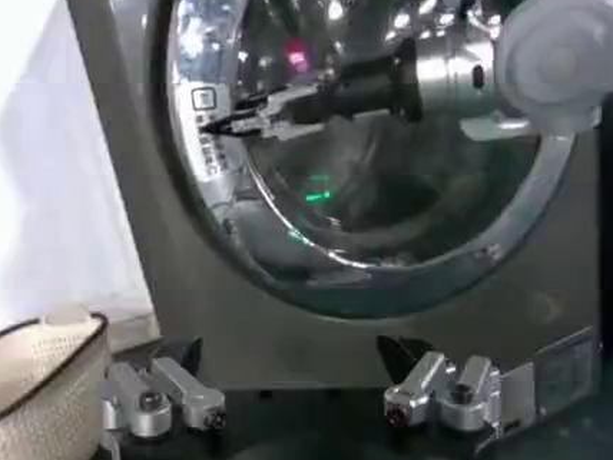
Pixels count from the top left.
- Judging from the image, how far is the point at (x=23, y=457) from the point at (x=607, y=204), in centimetres? A rough figure will do. Leave out the unit.
= 104
- Is the point at (x=554, y=376) more than 200 centimeters from where the picture was taken? Return a boolean.
= False
- i need the depth for the point at (x=607, y=204)
In centimetres, please. A rough figure will do. Leave out the unit.
= 83
- Looking at this photo, what's the depth of the point at (x=343, y=386), in centimetres? A rough figure will do. Leave out the unit.
= 68
- Which object has the greater depth, the point at (x=47, y=102) or the point at (x=23, y=457)?
= point at (x=47, y=102)
- Tell me which of the point at (x=46, y=449) and the point at (x=153, y=164) sits nearer to the lens.
= point at (x=153, y=164)
